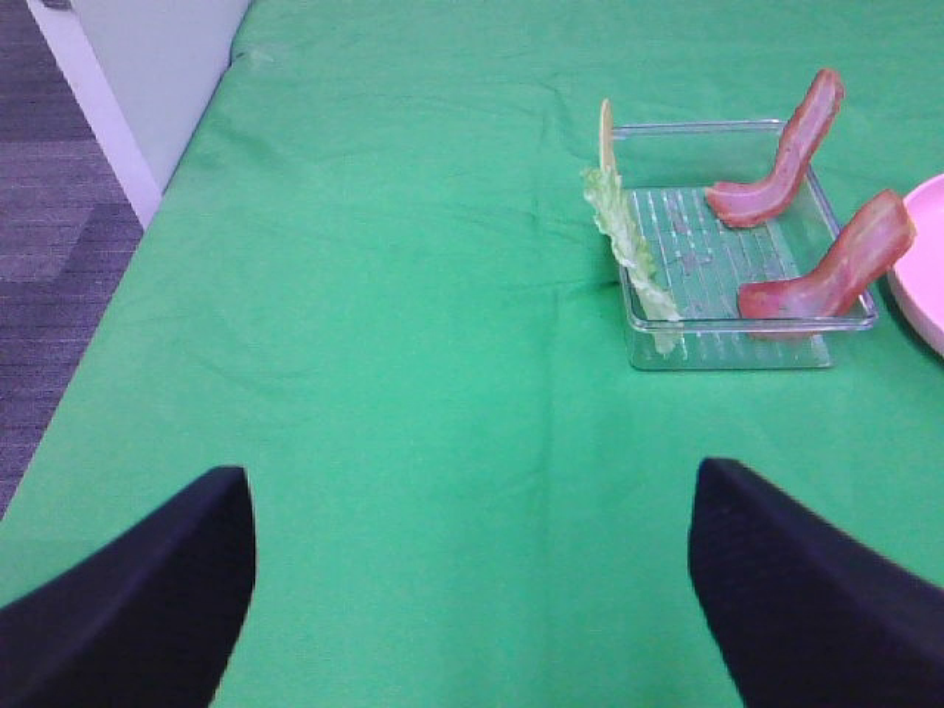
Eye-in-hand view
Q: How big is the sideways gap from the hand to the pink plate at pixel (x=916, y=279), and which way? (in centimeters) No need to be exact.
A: Roughly 28 cm to the right.
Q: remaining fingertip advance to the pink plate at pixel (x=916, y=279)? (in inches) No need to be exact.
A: The pink plate at pixel (x=916, y=279): 13 in.
